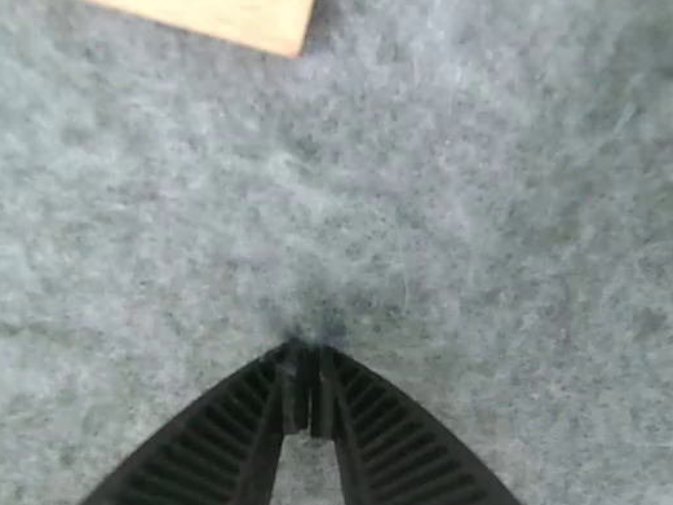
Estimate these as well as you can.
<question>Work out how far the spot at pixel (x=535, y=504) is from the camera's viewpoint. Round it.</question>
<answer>About 5 inches from the camera.</answer>
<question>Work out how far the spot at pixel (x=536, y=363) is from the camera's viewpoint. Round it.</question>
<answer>About 5 inches from the camera.</answer>
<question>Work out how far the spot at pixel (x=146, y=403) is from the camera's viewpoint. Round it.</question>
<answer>About 5 inches from the camera.</answer>
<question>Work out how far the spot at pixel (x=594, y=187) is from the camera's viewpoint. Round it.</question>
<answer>About 4 inches from the camera.</answer>
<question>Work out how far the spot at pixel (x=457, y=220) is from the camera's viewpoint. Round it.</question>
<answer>About 4 inches from the camera.</answer>
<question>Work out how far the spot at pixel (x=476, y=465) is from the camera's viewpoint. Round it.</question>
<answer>About 3 inches from the camera.</answer>
